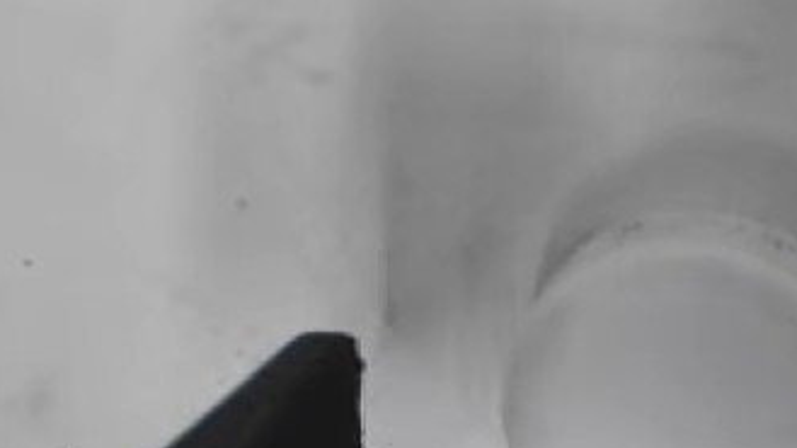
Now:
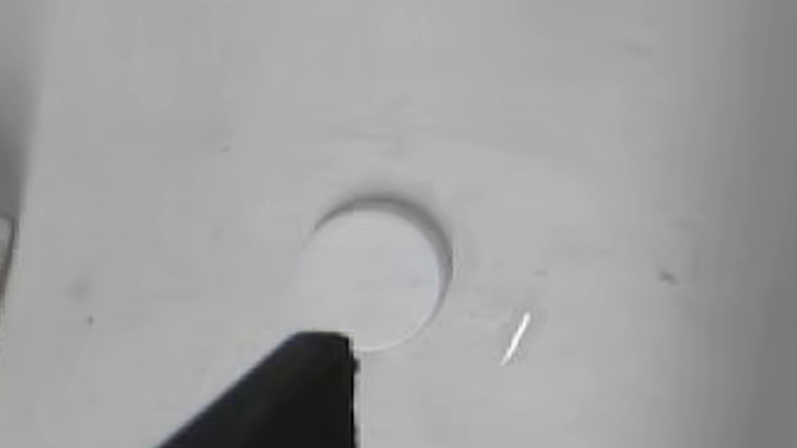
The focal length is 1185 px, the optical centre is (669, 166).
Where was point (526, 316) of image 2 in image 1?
out of view
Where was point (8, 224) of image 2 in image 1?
out of view
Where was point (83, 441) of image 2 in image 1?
out of view
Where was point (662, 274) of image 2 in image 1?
out of view
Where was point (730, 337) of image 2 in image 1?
out of view
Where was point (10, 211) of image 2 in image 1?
out of view
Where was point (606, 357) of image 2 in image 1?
out of view
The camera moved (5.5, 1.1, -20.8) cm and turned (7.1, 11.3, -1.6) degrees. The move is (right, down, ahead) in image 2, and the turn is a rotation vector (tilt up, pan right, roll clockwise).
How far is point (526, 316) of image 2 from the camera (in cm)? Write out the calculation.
Match in image 1: out of view, so can't triangulate
Depth ≈ 33.8 cm
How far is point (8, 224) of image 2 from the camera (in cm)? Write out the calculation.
Match in image 1: out of view, so can't triangulate
Depth ≈ 32.9 cm
